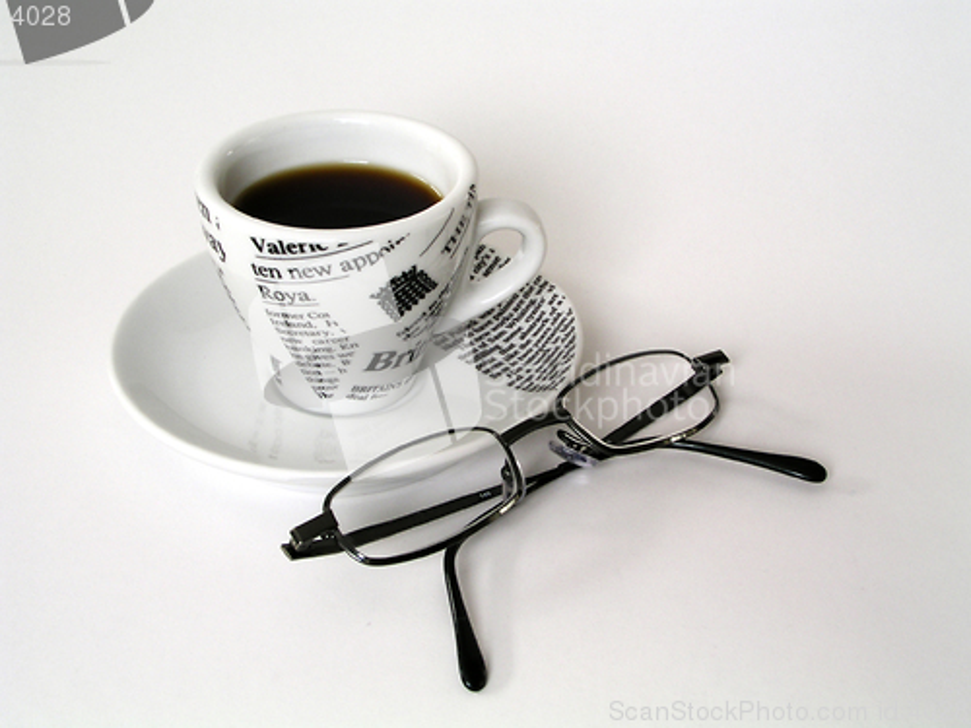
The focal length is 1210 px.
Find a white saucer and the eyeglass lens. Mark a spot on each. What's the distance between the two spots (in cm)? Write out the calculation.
White saucer: pixel (311, 449), depth ≈ 31.7 cm
Eyeglass lens: pixel (424, 494), depth ≈ 32.4 cm
Gap across the image ≈ 3.2 cm
Depth gap = 32.4 − 31.7 = 0.7 cm
Total distance = √(gap across the image² + depth gap²) = √(3.2² + 0.7²) = 3.3 cm
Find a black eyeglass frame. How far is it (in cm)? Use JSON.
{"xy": [515, 482], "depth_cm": 31.3}
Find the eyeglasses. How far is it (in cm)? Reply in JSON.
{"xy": [498, 482], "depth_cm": 32.9}
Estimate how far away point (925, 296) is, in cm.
41.9
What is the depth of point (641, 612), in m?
0.301
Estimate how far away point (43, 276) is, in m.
0.411
